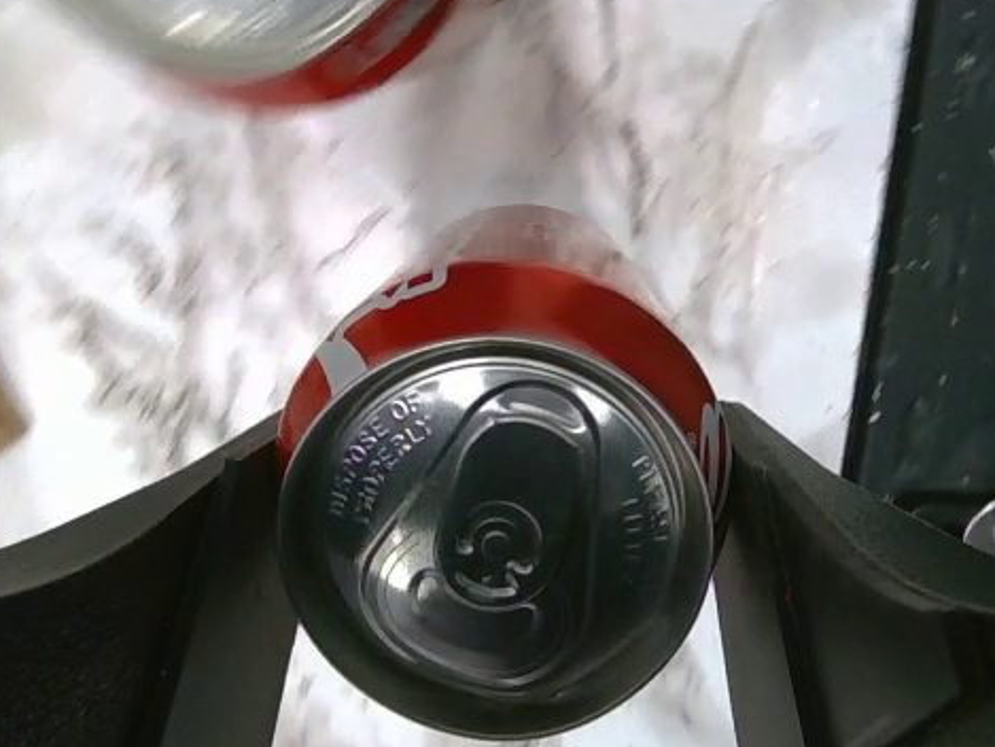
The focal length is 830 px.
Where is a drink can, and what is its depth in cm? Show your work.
Location: (508, 446)
Edge pixels: (323, 652), (678, 339)
Apparent size = sqrt((678 - 323)**2 + (652 - 339)**2) = 473 px
Actual size ~ 6.3 cm
Distance from the camera = focal length * actual size / apparent size = 830 * 6.3 / 473 = 11.1 cm
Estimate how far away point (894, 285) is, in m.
0.233
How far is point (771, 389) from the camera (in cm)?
24.3
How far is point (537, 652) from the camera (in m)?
0.105
